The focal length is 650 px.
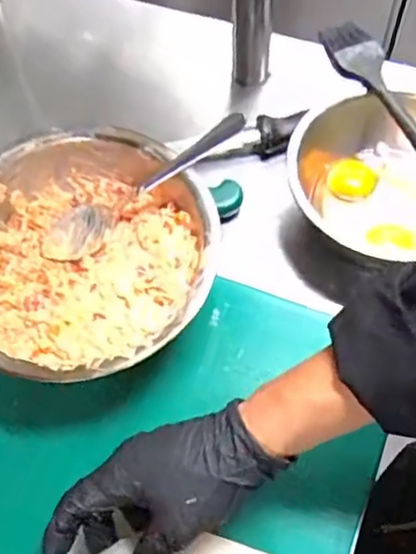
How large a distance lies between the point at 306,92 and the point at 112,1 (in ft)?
0.779

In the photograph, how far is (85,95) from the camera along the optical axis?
81.9 centimetres

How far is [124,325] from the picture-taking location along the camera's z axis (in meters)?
0.473

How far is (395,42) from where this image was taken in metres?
2.167

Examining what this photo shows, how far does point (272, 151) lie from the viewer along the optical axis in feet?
2.049

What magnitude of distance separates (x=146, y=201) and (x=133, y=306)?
103 millimetres

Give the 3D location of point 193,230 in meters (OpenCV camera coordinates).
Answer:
(-0.012, -0.036, 0.508)

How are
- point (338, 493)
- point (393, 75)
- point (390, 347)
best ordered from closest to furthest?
point (390, 347)
point (338, 493)
point (393, 75)

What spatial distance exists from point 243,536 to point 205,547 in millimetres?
27

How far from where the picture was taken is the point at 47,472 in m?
0.464

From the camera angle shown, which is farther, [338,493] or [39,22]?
[39,22]

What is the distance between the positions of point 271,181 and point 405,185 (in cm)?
12.1

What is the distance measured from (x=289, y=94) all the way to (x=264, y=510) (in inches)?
17.28

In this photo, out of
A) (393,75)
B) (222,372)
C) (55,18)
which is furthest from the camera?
(55,18)

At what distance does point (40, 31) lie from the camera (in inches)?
30.15

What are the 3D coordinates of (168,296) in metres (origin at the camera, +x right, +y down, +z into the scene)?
(-0.029, 0.015, 0.484)

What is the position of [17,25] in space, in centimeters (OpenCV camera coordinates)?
(-21.8, -28.7, 76.3)

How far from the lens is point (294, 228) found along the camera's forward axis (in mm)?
577

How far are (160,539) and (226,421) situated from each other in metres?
0.083

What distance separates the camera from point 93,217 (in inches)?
21.10

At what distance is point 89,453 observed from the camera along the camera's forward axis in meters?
0.472

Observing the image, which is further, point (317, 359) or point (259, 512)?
point (259, 512)

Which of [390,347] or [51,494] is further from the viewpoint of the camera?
[51,494]
